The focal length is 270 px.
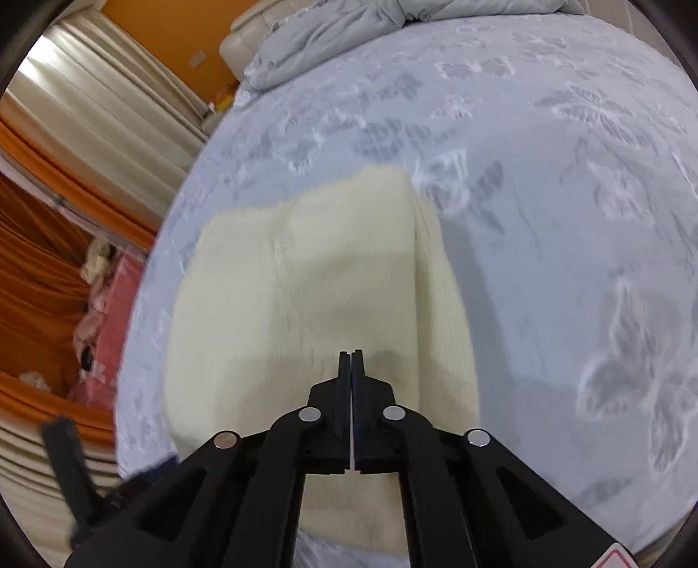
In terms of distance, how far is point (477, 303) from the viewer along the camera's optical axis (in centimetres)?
16.7

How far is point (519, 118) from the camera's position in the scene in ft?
0.674

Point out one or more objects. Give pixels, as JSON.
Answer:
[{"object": "garment", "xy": [305, 285]}]

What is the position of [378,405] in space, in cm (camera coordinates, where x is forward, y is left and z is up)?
(8.5, -0.9, -3.7)

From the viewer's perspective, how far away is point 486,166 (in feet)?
0.672

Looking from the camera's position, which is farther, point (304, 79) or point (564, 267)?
point (304, 79)

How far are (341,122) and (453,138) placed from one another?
202 millimetres

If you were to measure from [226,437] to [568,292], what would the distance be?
19.7 centimetres

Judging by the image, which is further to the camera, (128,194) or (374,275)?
(128,194)

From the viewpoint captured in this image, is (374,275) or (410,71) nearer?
(374,275)

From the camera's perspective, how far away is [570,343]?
0.125 metres

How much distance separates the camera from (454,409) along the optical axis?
0.386ft

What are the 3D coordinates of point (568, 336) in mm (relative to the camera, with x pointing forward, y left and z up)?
(127, -136, -26)

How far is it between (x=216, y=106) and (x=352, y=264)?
1952mm

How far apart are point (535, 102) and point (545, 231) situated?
199mm

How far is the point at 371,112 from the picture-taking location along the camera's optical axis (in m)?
0.336

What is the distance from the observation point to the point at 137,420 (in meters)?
0.328

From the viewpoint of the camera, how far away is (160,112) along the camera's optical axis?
3.768 ft
